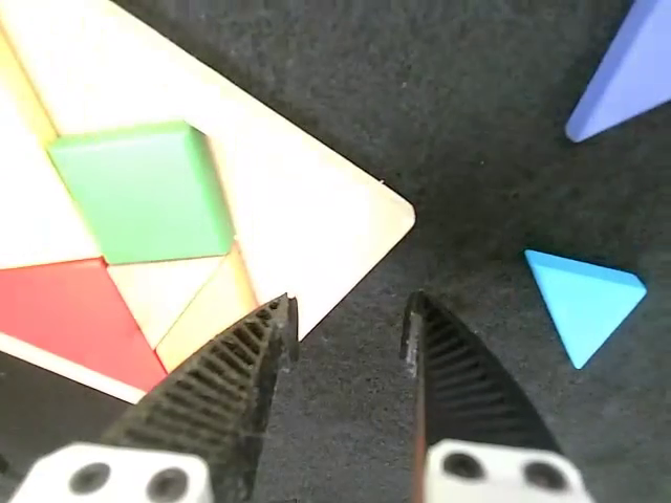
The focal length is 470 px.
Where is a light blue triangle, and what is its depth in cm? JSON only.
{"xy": [582, 299], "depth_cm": 13.7}
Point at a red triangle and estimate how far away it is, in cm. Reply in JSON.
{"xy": [63, 315], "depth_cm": 15.2}
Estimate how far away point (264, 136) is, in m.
0.118
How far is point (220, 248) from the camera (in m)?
0.132
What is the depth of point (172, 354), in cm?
16.1
